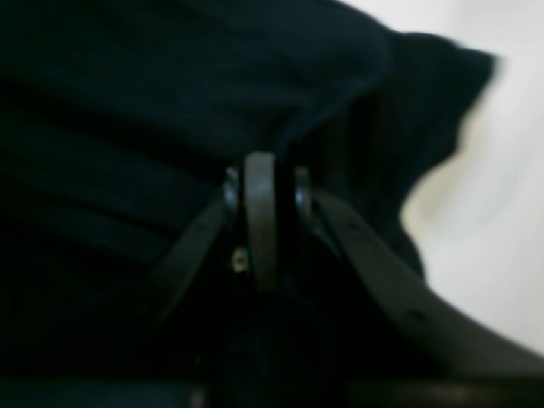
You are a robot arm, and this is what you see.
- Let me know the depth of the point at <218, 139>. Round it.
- ~14 centimeters.
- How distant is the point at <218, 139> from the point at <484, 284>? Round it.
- ~17 centimeters.
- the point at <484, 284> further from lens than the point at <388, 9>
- Yes.
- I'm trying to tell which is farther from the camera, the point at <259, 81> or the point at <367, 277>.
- The point at <259, 81>.
